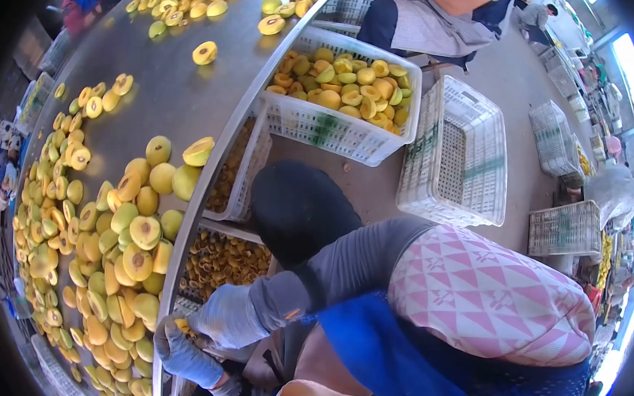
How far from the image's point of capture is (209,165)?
1.166 feet

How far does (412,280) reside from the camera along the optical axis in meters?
0.192

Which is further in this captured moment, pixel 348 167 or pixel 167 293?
pixel 348 167

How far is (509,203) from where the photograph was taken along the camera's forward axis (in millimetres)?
950

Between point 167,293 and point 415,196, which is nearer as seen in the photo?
point 167,293

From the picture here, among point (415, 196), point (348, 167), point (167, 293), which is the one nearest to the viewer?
point (167, 293)

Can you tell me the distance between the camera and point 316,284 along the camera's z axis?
0.898 feet

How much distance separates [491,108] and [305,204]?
0.970 metres

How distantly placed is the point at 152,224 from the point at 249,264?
1.441ft

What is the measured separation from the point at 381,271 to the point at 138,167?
1.592 ft

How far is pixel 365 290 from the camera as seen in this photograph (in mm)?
281

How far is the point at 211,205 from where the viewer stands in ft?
2.129

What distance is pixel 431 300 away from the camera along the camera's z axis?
0.149 metres

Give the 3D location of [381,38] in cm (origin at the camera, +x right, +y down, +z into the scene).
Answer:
(20.8, -52.6, 57.9)

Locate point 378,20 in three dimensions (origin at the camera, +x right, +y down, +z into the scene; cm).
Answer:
(18.2, -54.7, 50.9)

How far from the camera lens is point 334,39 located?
64.8 centimetres

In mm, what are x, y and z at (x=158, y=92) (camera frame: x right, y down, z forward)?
(-407, -267, 418)

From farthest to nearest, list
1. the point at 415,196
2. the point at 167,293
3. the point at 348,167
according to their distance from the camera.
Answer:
the point at 348,167, the point at 415,196, the point at 167,293

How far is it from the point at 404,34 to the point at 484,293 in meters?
0.746

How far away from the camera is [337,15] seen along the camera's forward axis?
2.811 ft

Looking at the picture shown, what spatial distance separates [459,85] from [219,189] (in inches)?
37.41

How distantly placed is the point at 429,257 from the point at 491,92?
1552 millimetres

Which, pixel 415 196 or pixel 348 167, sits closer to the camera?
pixel 415 196
